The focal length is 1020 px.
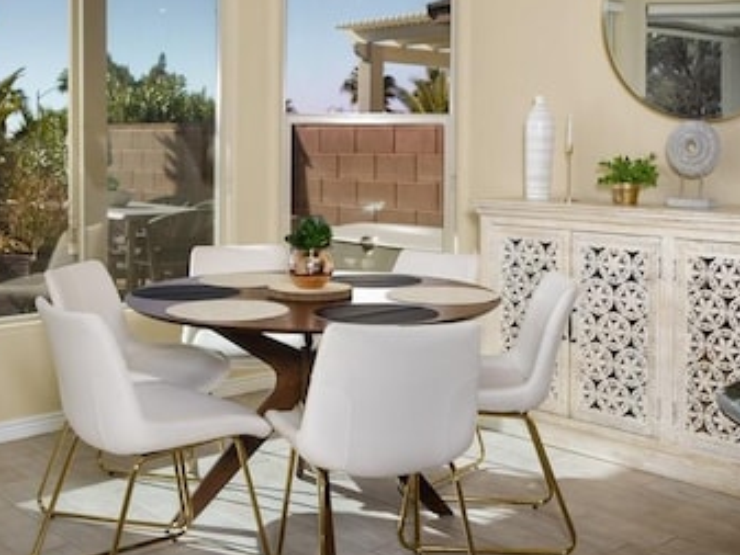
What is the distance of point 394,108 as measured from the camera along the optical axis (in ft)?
17.3

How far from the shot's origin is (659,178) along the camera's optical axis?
4596 millimetres

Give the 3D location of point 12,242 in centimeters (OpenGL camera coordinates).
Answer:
(-160, 16, -446)

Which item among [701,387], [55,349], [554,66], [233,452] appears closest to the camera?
[55,349]

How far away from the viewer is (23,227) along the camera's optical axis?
4486 mm

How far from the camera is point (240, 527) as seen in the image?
11.4ft

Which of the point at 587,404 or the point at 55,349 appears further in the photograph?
the point at 587,404

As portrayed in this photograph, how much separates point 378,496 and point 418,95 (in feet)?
7.49

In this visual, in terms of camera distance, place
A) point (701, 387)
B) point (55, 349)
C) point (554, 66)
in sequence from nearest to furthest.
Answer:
point (55, 349)
point (701, 387)
point (554, 66)

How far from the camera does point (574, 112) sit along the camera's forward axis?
16.0ft

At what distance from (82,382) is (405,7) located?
3.10 m

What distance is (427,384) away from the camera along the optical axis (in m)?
2.58

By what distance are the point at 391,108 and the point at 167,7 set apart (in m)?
1.25

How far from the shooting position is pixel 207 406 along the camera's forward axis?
10.00ft

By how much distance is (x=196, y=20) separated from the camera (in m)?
5.05

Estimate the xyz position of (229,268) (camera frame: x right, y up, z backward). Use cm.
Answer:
(-59, 4, -428)

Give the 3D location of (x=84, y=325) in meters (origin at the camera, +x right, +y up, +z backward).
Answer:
(-0.76, -0.13, -2.70)

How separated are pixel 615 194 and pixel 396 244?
4.21ft

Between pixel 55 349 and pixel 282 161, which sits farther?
pixel 282 161

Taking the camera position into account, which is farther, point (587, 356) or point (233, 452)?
point (587, 356)

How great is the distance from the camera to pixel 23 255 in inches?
178

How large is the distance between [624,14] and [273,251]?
191 centimetres

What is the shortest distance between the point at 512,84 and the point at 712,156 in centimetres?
117
